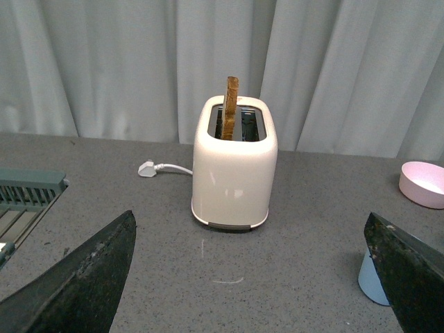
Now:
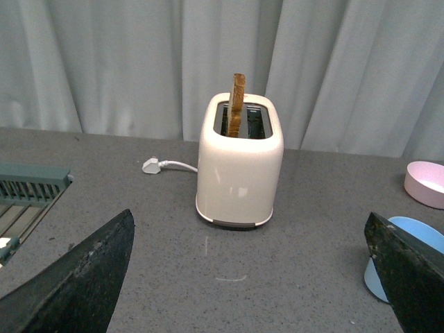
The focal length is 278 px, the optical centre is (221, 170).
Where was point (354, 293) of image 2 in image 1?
[350, 293]
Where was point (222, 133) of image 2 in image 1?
[216, 136]
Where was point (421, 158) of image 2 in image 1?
[416, 158]
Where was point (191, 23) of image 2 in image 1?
[186, 27]
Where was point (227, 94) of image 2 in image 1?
[222, 97]
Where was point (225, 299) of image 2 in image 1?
[221, 301]
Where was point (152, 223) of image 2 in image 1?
[148, 227]
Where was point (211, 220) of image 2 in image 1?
[207, 222]
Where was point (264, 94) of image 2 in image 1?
[259, 96]
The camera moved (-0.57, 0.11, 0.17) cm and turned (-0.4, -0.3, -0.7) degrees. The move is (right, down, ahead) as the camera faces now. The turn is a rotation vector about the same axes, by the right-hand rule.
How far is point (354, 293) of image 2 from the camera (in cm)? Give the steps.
Match in image 1: (350, 293)
Lens distortion: small
Corrected for the turn = (350, 293) rotated by (0.4, 0.3, 0.7) degrees = (350, 293)
Shift in x = 350 - 354 = -4 px, too small to triangulate
Depth by eye ~ 38.8 cm
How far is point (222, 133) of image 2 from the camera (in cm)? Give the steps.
Match in image 1: (216, 136)
Lens distortion: small
Corrected for the turn = (216, 136) rotated by (0.4, 0.3, 0.7) degrees = (218, 134)
Shift in x = 218 - 222 = -4 px, too small to triangulate
Depth by eye ~ 46.8 cm
